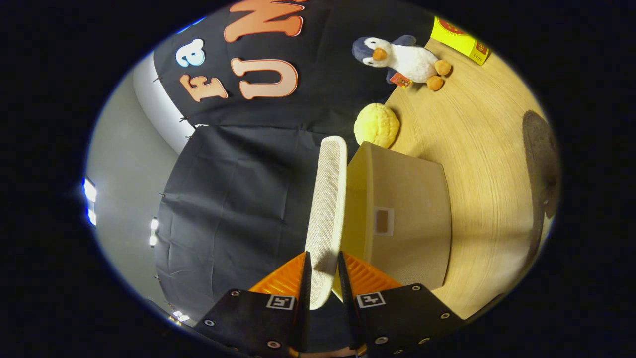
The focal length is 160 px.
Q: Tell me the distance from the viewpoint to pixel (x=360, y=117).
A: 47.8 centimetres.
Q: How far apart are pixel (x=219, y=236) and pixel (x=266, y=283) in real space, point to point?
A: 86.7 centimetres.
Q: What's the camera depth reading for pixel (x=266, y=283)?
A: 8.5 centimetres.
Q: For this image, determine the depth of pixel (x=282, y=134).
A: 100.0 centimetres.
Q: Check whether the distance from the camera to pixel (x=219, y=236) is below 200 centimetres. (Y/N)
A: Y.
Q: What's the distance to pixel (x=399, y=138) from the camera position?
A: 40.1 centimetres.
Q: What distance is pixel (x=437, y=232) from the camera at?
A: 17.8 centimetres.
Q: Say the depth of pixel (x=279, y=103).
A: 79.4 centimetres.
